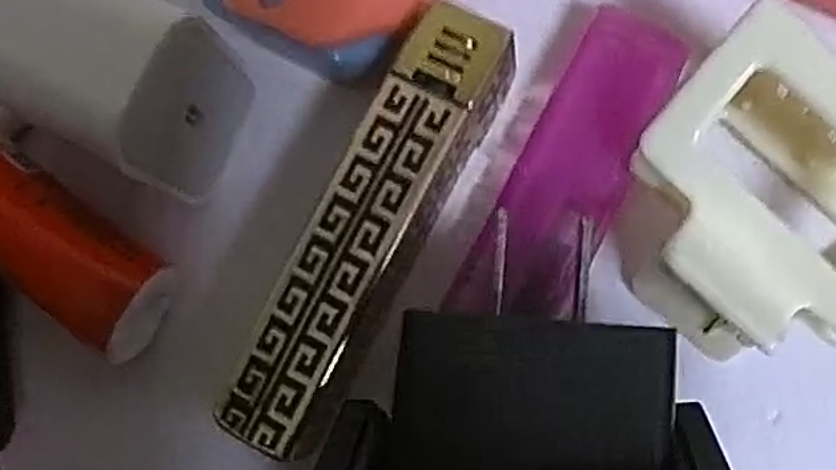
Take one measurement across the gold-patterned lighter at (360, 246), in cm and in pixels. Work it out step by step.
Actual size ≈ 8.0 cm
Edge pixels: (254, 449), (480, 18)
Size in pixels = √((480 − 254)² + (449 − 18)²) = 487 px
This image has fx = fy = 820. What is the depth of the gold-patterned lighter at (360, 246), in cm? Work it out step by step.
Distance = focal length × actual size ÷ size in pixels = 820 × 8.0 ÷ 487 = 13.5 cm
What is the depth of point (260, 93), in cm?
15.6
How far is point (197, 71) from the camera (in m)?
0.126
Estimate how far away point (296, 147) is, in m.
0.154
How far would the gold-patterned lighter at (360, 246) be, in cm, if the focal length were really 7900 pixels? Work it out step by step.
Distance = focal length × actual size ÷ size in pixels = 7900 × 8.0 ÷ 487 = 129.8 cm
